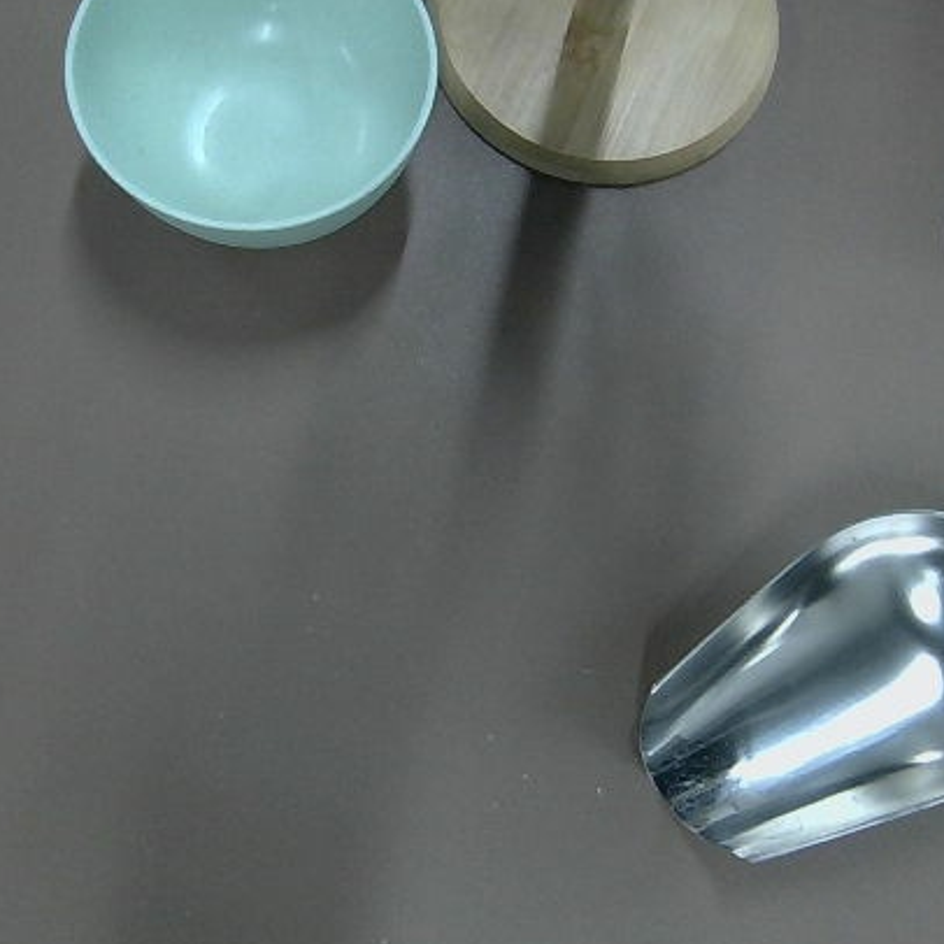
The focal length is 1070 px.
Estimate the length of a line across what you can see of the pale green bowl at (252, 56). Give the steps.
True size ≈ 13.2 cm
Opposite edges: (66, 82), (433, 82)
Size in the image = 433 - 66 = 367 px
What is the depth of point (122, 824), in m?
0.38
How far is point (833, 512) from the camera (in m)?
0.42
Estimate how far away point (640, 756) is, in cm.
39.4
